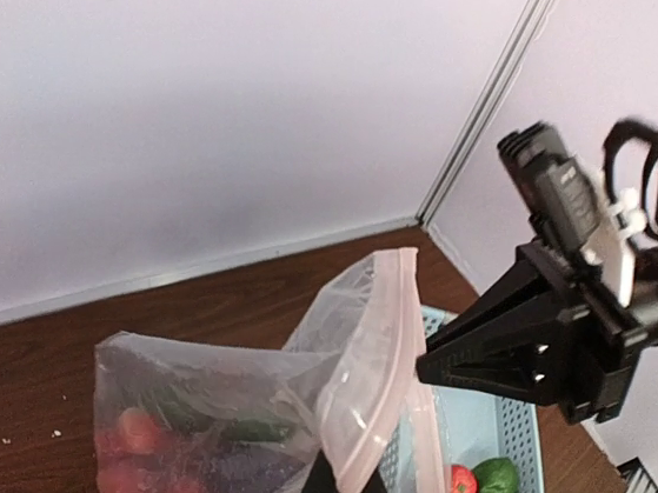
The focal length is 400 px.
1. What's the depth of the spot at (489, 484) in this frame?
41.1 cm.
2. The spot at (586, 433) — depth?
About 55.6 cm from the camera.
3. Camera-to-spot at (563, 468) range?
The camera is 49.7 cm from the spot at (563, 468).
4. Please report the distance between the lens and the spot at (268, 121).
Roughly 49.7 cm from the viewpoint.
5. Given the spot at (130, 147) and the spot at (383, 121), return the one closer to the camera.
Pretty sure it's the spot at (130, 147).
6. Guess how far the spot at (201, 59) is from the lens.
The spot at (201, 59) sits about 38.4 cm away.
7. What's the as-the-crow-flies distance from the spot at (130, 147) to the spot at (268, 121)?
About 18.1 cm apart.
